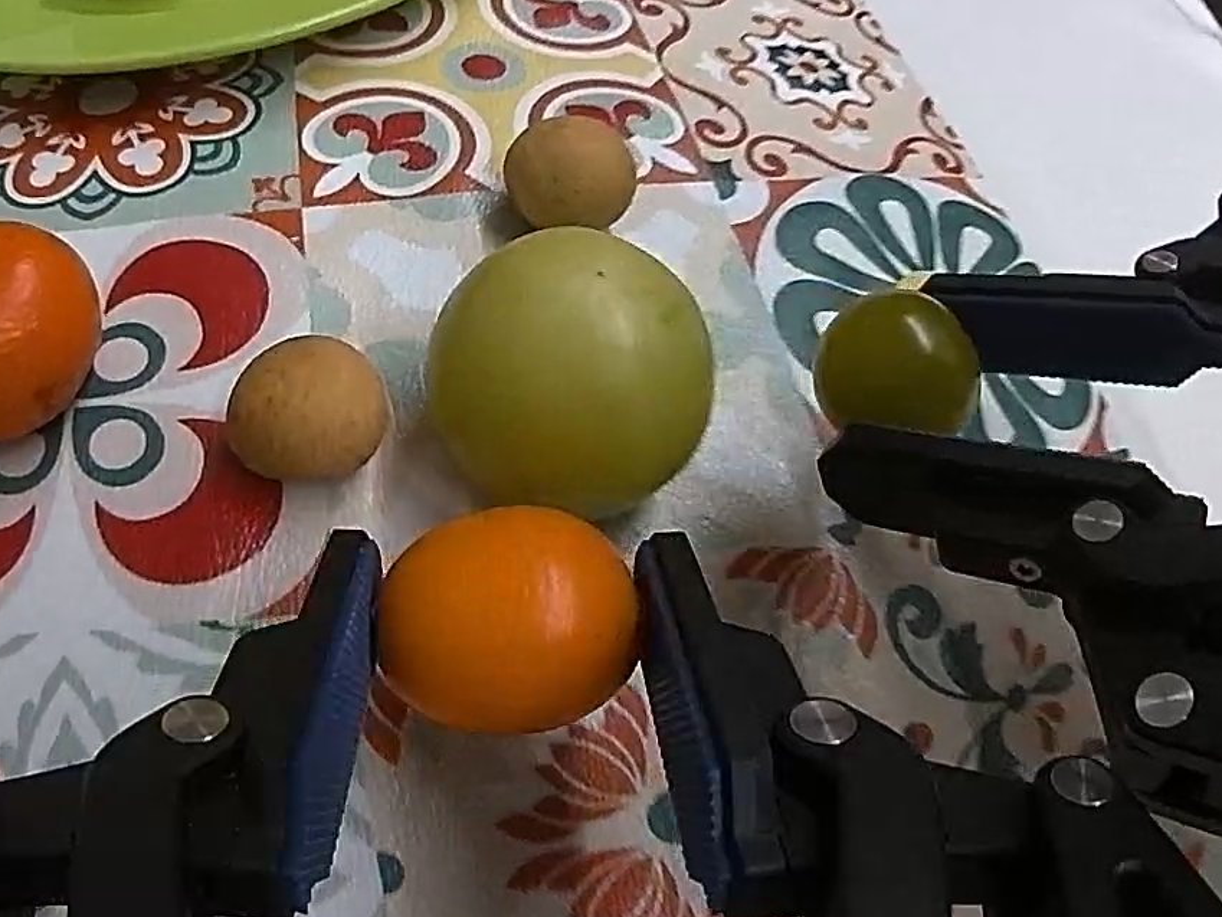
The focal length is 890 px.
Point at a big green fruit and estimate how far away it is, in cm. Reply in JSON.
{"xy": [569, 350], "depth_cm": 13.4}
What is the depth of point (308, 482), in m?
0.157
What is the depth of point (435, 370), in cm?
14.6
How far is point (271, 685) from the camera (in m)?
0.086
